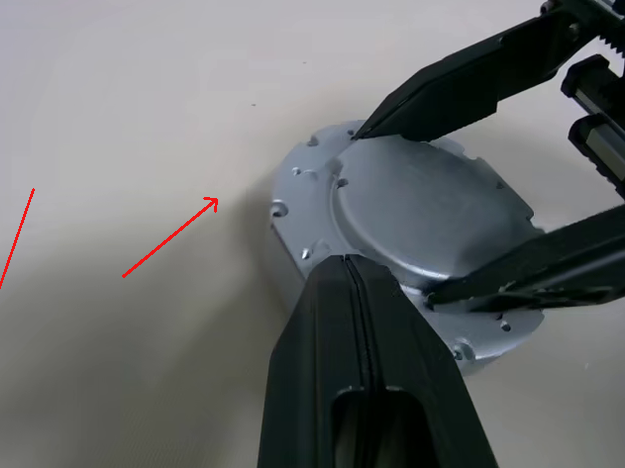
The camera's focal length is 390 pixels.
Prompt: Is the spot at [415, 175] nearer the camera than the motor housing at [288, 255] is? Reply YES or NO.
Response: NO

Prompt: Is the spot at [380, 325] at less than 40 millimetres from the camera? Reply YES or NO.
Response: NO

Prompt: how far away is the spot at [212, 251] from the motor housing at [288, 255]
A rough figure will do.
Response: approx. 51 millimetres

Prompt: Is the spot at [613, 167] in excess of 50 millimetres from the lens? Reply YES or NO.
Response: YES

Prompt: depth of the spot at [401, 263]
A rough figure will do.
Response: approx. 106 millimetres

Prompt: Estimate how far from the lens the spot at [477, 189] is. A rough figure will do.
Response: approx. 132 millimetres

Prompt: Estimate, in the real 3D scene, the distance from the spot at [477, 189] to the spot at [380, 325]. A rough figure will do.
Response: approx. 86 millimetres

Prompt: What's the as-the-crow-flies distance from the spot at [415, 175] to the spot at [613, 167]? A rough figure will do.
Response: approx. 66 millimetres

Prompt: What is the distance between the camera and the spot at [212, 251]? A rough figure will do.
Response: approx. 150 millimetres

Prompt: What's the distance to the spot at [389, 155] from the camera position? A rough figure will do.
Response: approx. 135 millimetres

